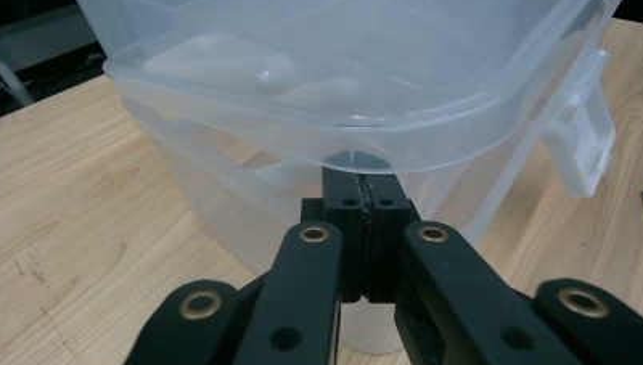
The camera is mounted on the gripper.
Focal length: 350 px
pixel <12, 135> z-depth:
32.7 cm
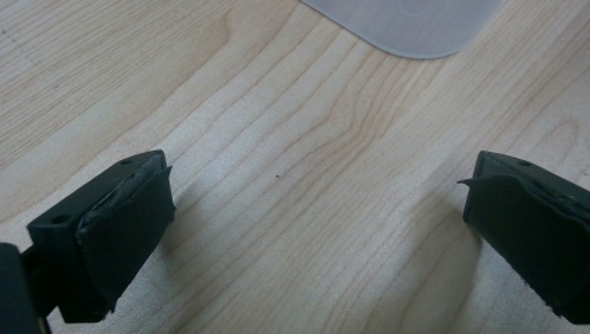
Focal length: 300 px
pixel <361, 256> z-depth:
9.1 cm
